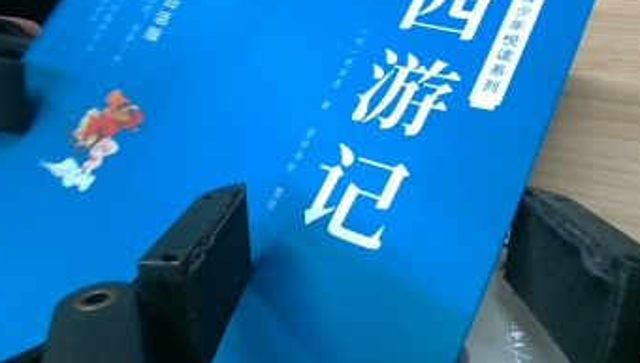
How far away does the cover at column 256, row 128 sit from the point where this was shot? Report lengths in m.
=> 0.116 m
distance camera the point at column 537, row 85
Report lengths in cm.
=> 10.1 cm
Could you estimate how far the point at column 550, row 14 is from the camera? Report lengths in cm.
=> 10.9 cm
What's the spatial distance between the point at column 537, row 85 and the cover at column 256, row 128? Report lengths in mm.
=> 75 mm
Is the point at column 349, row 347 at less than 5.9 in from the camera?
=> Yes
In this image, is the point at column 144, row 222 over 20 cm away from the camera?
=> No
